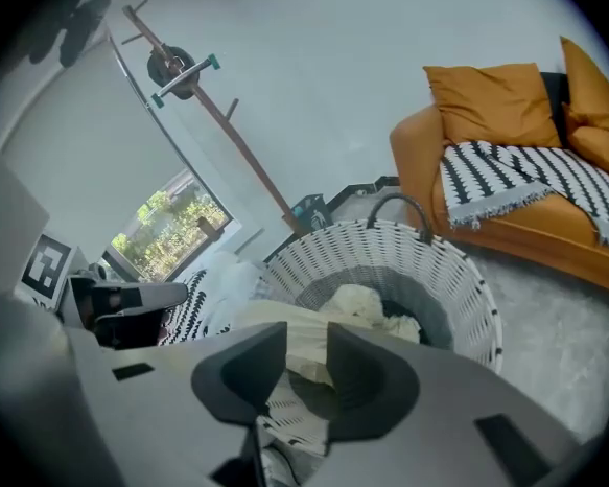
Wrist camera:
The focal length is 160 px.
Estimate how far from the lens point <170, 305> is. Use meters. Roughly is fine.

0.13 m

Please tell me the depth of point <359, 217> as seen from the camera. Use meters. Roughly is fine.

1.08 m

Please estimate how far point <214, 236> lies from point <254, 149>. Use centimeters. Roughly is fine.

67 cm

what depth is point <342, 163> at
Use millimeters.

1257 mm

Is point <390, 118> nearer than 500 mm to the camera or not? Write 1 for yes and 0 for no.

0

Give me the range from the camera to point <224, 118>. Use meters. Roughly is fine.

0.42 m

